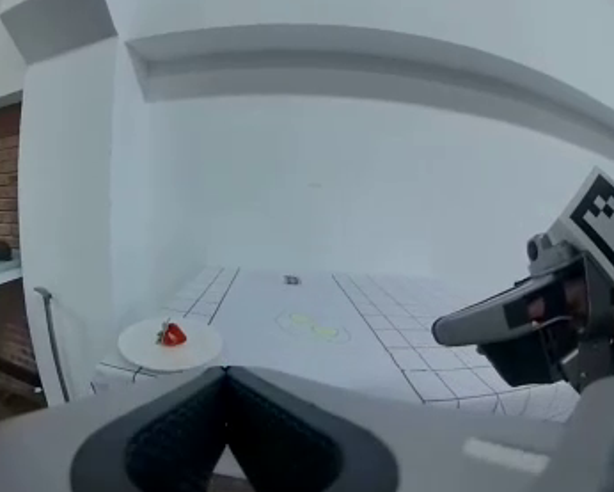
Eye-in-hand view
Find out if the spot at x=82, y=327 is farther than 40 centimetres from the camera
yep
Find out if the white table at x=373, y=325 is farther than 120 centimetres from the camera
nope
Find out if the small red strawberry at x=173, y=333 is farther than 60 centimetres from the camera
nope
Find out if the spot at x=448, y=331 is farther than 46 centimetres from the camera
nope
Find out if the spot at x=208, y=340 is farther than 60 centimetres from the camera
nope
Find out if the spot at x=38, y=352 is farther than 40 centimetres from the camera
yep
